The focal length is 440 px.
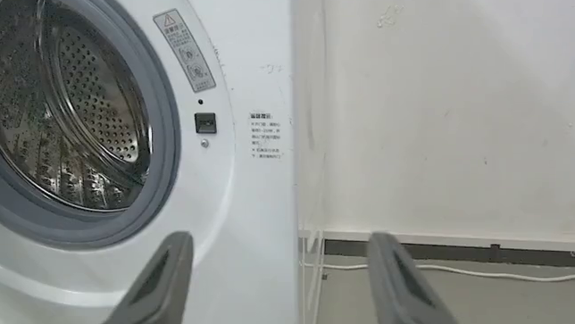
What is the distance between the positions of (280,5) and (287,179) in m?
0.16

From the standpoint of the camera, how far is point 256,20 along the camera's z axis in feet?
1.33

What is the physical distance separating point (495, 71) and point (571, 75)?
0.14m

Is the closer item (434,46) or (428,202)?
(434,46)

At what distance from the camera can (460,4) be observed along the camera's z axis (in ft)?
2.83

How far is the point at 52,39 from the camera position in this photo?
0.71 meters

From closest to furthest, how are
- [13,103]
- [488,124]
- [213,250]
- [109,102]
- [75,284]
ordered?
[213,250] → [75,284] → [13,103] → [109,102] → [488,124]

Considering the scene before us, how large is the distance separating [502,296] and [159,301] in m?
0.99

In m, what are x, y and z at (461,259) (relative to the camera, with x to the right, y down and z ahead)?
(0.407, 0.229, 1.023)

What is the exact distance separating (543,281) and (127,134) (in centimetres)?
94.4

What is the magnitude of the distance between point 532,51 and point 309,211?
1.931 feet

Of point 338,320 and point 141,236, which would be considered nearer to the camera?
point 141,236

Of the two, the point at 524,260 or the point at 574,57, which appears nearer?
the point at 574,57

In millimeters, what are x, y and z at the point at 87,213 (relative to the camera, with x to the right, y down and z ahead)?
(-267, 68, 569)

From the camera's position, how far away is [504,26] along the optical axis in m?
0.86

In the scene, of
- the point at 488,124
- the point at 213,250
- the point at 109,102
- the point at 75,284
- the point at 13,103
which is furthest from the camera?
the point at 488,124

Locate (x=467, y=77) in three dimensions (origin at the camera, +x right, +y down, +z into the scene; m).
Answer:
(0.352, -0.164, 0.902)

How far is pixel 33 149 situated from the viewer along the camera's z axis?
0.67m

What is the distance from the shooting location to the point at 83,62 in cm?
75.9

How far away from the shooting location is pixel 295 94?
1.402 ft

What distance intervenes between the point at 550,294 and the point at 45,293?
3.143 ft

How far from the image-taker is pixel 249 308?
20.28 inches

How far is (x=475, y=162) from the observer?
3.128ft
